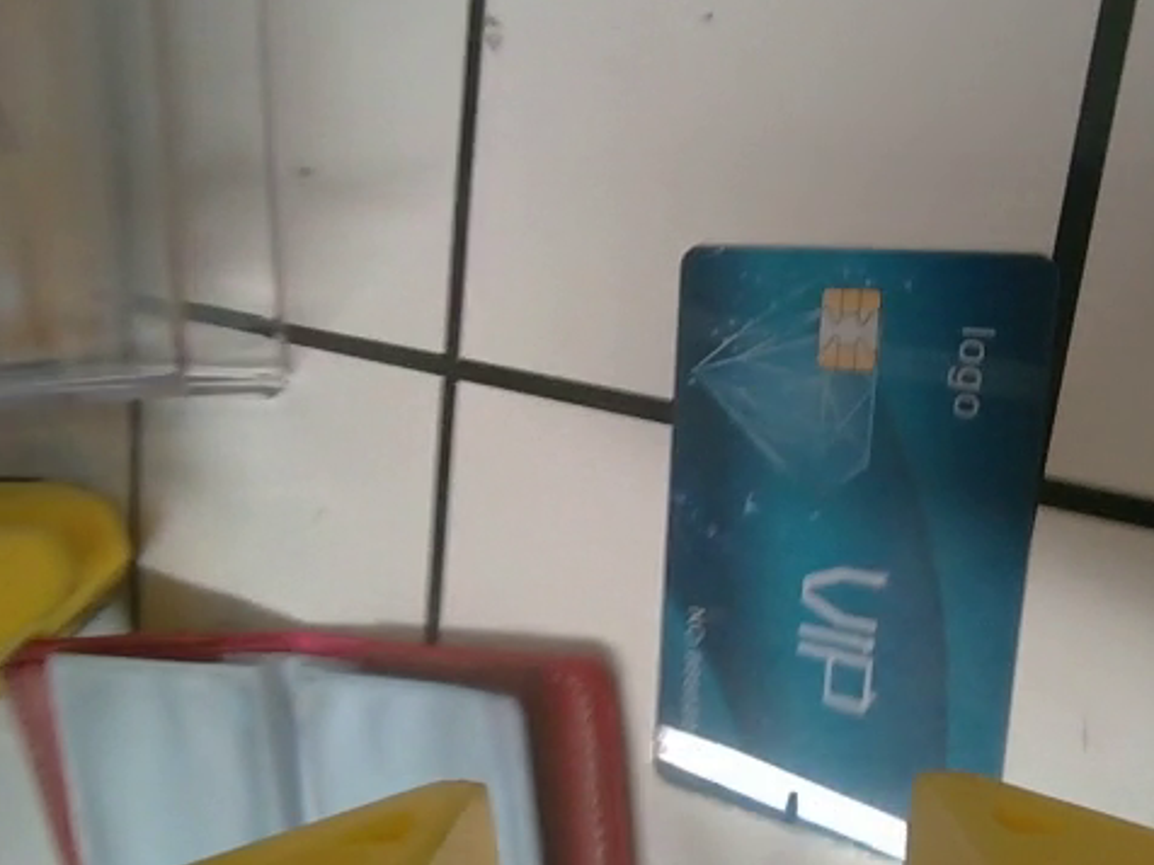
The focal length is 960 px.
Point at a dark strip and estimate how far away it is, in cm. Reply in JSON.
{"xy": [440, 493], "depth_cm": 17.5}
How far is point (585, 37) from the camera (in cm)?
14.8
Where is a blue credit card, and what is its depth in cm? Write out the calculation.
Pixel: (864, 391)
Edge pixels: (838, 831), (870, 253)
Span in the image = sqrt((870 - 838)^2 + (831 - 253)^2) = 579 px
Physical span: about 8.3 cm
Depth = focal length * physical span / span in the image = 960 * 8.3 / 579 = 13.8 cm
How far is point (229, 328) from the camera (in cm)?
20.2
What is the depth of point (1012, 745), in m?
0.127
